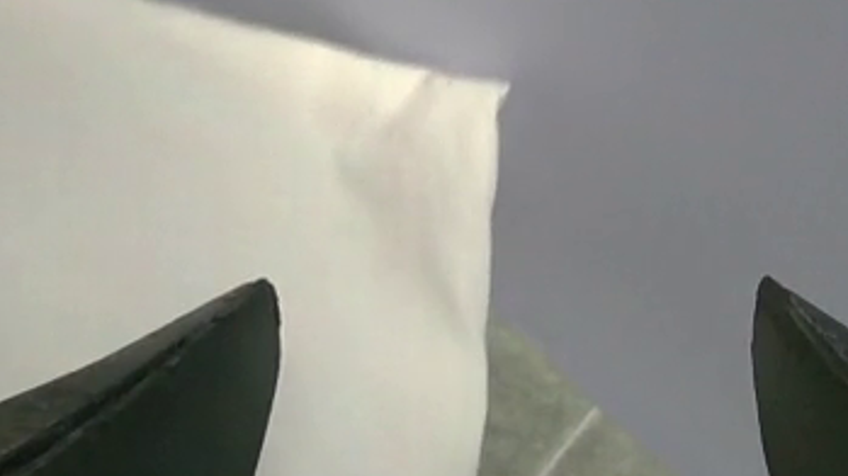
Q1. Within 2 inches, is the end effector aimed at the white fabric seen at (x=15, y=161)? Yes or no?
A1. No.

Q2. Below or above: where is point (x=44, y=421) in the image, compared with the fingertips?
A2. Below.

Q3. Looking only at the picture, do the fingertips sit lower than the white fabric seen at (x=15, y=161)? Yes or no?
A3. Yes.

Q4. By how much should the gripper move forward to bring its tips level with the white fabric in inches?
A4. 2.3 inches.

